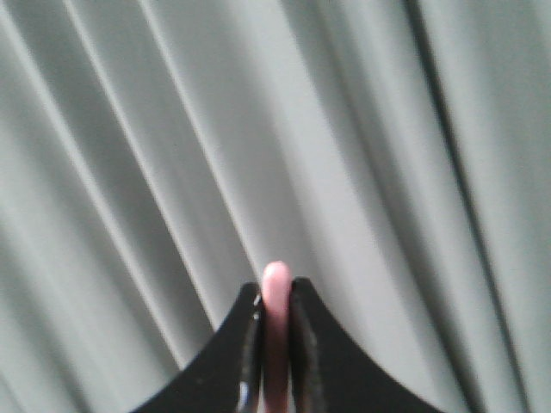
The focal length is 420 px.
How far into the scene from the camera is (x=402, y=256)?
0.475 meters

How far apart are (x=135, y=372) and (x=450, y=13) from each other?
58.0cm

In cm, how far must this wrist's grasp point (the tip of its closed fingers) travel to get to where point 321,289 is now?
42.5

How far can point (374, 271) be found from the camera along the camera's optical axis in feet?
1.541

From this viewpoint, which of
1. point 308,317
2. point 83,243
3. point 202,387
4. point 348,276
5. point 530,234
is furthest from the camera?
point 83,243

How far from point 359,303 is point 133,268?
288mm

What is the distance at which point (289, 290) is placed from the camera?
0.107 metres

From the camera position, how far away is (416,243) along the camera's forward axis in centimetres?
46.8

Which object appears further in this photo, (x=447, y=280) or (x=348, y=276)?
(x=348, y=276)

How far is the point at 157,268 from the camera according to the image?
568 millimetres

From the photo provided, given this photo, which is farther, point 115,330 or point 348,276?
point 115,330

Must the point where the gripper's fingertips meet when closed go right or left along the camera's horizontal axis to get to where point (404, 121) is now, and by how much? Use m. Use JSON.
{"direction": "right", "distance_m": 0.123}

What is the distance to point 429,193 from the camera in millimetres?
424

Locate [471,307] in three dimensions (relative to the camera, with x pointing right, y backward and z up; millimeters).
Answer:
(207, -447, -116)

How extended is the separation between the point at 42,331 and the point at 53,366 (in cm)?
5.9

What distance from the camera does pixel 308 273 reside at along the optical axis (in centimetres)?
52.2

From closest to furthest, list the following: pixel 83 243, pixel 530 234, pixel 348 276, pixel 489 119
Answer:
pixel 489 119
pixel 530 234
pixel 348 276
pixel 83 243

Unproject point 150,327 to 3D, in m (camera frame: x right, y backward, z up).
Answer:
(-0.174, -0.605, -0.186)

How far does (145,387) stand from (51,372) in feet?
0.567

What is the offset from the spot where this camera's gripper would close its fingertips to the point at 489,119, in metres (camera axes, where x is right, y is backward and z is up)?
(0.192, -0.268, 0.102)

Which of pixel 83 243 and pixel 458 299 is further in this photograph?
pixel 83 243

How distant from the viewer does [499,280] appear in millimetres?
434

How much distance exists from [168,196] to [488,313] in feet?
1.244

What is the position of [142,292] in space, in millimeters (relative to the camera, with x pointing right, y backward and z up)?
(-175, -571, -128)

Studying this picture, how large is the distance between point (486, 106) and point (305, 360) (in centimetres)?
37.4

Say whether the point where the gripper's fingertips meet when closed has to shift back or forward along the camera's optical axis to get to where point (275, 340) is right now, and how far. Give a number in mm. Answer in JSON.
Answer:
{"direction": "back", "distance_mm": 18}

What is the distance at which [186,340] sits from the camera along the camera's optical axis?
58.1cm
